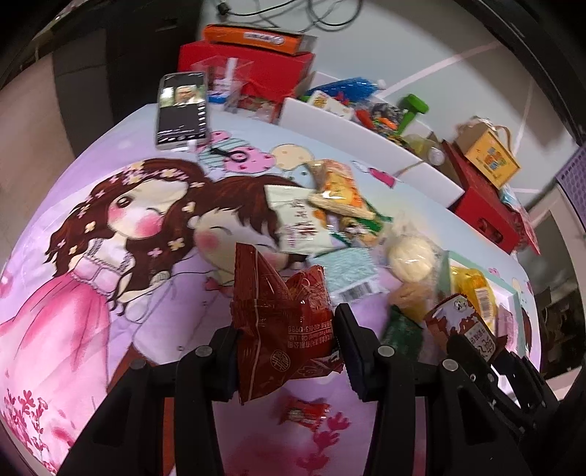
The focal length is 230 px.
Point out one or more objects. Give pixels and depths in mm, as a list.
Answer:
- red crinkly snack bag (282, 318): 92 mm
- phone (182, 110): 250 mm
- small red candy (303, 411): 141 mm

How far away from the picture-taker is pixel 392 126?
1.579 ft

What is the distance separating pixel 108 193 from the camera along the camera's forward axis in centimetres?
18.5

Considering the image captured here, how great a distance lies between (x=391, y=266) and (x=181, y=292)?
0.731 ft

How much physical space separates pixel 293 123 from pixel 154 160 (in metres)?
0.253

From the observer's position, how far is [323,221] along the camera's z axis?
0.767 ft

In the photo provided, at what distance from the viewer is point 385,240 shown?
0.816 ft

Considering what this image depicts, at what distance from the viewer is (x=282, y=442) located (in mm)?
134

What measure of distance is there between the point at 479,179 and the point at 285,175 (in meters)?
0.604

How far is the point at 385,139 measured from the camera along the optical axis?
345 millimetres

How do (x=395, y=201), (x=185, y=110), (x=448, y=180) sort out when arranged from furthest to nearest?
1. (x=448, y=180)
2. (x=395, y=201)
3. (x=185, y=110)

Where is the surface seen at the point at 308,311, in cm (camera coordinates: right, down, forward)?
(0.7, 2.6, 9.6)

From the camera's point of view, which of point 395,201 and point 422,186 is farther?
point 422,186

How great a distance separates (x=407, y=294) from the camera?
218 mm

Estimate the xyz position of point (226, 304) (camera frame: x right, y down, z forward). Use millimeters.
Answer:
(-54, 44, 178)

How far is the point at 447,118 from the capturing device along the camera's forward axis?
47.8 centimetres

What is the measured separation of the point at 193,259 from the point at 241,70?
449 millimetres

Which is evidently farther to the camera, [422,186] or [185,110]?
[422,186]
